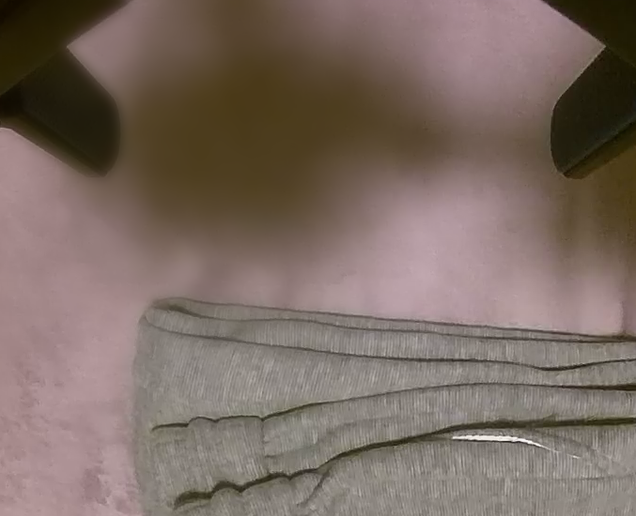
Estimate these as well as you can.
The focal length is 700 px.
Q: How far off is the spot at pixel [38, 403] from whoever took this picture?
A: 32.2 cm
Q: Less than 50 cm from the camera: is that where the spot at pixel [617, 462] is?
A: Yes
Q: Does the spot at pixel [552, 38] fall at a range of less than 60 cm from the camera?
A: Yes
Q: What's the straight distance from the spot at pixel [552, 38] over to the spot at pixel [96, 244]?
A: 21.2 cm
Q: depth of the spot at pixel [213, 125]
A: 28.2 cm
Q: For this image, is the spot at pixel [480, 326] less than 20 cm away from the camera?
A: No
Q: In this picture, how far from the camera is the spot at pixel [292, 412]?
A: 28.9 cm
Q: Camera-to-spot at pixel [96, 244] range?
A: 29.9 cm
